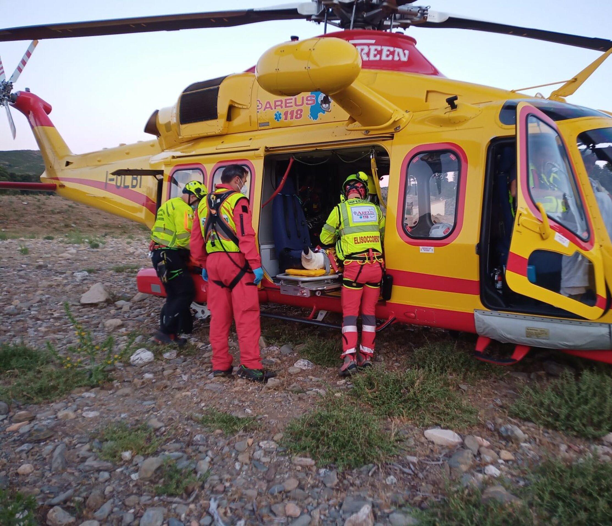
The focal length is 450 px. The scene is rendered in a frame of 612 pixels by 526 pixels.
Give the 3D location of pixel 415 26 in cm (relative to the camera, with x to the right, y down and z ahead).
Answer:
(133, -287, 546)

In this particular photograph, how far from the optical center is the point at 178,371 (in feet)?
14.8

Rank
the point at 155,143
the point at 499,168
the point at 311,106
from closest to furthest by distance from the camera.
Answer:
the point at 499,168 → the point at 311,106 → the point at 155,143

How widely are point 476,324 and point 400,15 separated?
3.70 meters

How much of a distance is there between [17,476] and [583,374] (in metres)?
3.92

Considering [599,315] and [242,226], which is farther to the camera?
[242,226]

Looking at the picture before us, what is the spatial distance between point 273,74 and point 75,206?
22.1 metres

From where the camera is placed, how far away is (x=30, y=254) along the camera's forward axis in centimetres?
1069

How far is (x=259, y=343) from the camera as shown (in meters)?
5.05

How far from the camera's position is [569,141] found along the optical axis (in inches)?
142

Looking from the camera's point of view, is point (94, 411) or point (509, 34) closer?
point (94, 411)

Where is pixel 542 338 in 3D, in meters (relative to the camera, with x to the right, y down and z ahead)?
(1.86, 0.59, 3.53)

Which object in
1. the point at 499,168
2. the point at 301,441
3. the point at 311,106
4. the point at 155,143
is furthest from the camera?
the point at 155,143

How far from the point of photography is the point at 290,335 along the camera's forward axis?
17.6 ft

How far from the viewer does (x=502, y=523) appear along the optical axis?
7.27 ft

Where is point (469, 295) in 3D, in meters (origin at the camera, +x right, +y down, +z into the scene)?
(1.40, 0.28, 3.85)

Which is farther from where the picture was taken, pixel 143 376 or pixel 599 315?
pixel 143 376

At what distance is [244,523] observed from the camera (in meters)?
2.41

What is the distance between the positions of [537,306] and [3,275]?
8.71m

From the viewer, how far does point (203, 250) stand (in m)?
4.53

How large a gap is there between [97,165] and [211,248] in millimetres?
4659

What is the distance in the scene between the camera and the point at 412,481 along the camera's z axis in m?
2.72

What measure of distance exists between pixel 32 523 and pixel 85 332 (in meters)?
3.59
